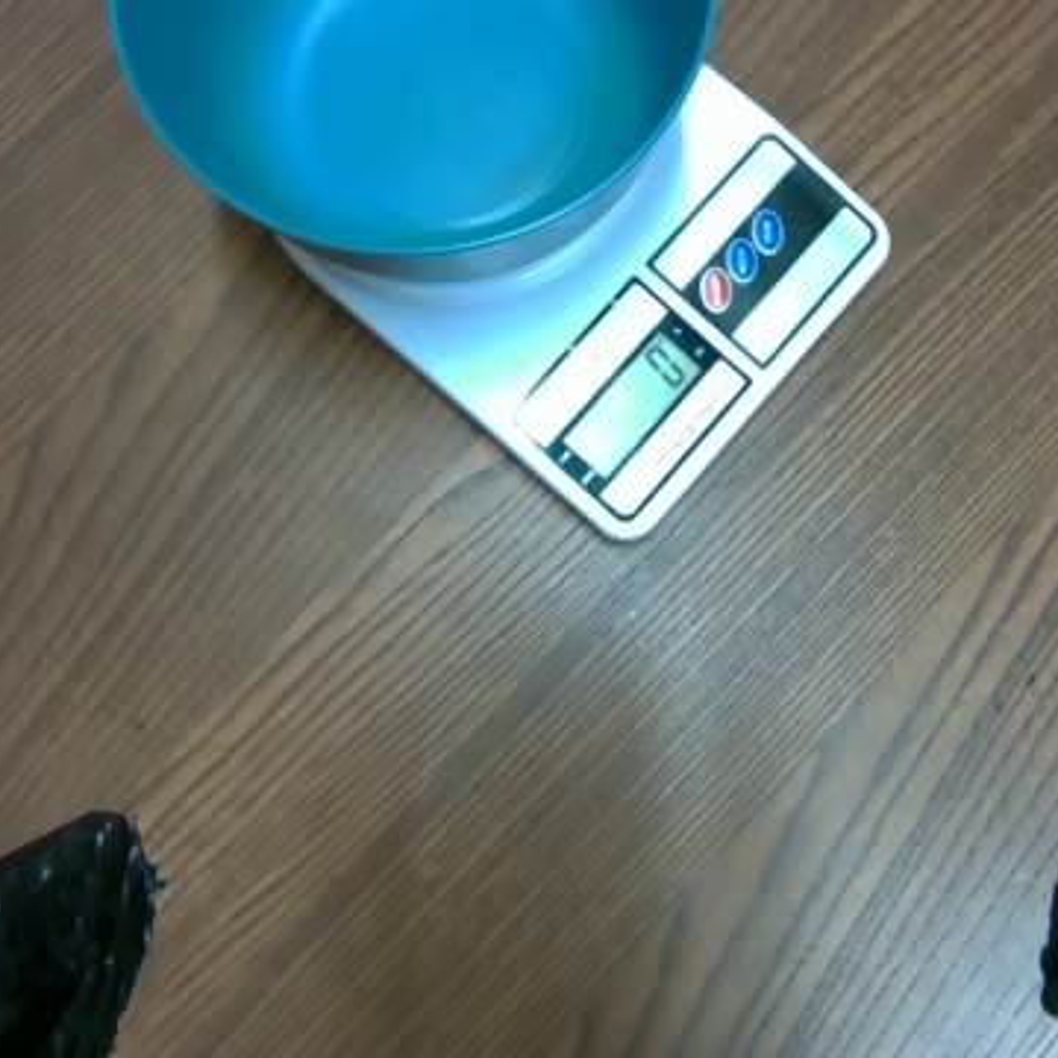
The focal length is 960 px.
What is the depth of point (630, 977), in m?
0.32
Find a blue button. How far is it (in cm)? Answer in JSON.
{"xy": [745, 263], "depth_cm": 33.8}
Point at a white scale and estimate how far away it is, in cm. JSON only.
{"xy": [615, 351], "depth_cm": 33.1}
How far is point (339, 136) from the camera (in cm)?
31.7
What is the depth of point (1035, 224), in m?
0.36
